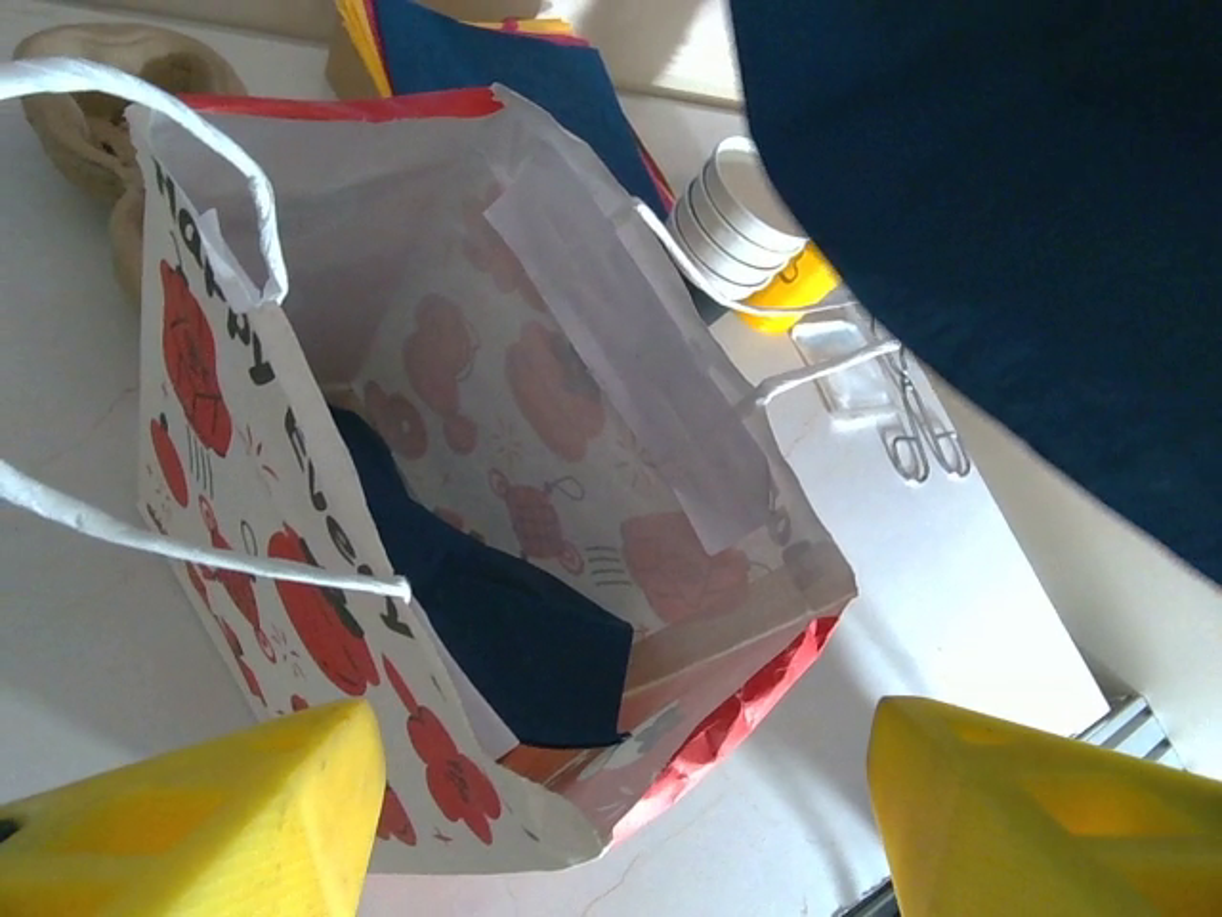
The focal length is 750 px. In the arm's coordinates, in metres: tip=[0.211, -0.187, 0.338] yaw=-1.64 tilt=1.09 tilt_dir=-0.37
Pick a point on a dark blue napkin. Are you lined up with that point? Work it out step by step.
Dark blue napkin: at (537, 648)
Spot straight below the gripper: (278, 873)
Gap right in the picture ≈ 0.054 m
Gap up in the picture ≈ 0.066 m
Picture right, in the arm's axes = (cos(yaw), sin(yaw)) = (cos(-1.64), sin(-1.64)) = (-0.069, -0.998)
Picture up, in the arm's axes = (-sin(yaw), cos(yaw)) = (0.998, -0.069)
Move = gap right × picture right + gap up × picture up = 0.054 × (-0.069, -0.998) + 0.066 × (0.998, -0.069) = (0.062, -0.058) m
Target = tip + move = (0.211, -0.187) + (0.062, -0.058) = (0.273, -0.245) m
Distance to move = √(0.062² + (-0.058)²) = 0.085 m
Lined up (within 0.02 m)? 0.085 ≥ 0.02, so no
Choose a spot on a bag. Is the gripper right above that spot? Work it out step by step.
Bag: at (485, 300)
Spot straight below the gripper: (278, 873)
Gap right in the picture ≈ 0.014 m
Gap up in the picture ≈ 0.199 m
Picture right, in the arm's axes = (cos(yaw), sin(yaw)) = (cos(-1.64), sin(-1.64)) = (-0.069, -0.998)
Picture up, in the arm's axes = (-sin(yaw), cos(yaw)) = (0.998, -0.069)
Move = gap right × picture right + gap up × picture up = 0.014 × (-0.069, -0.998) + 0.199 × (0.998, -0.069) = (0.198, -0.028) m
Target = tip + move = (0.211, -0.187) + (0.198, -0.028) = (0.409, -0.215) m
Distance to move = √(0.198² + (-0.028)²) = 0.200 m
Lined up (within 0.02 m)? 0.200 ≥ 0.02, so no
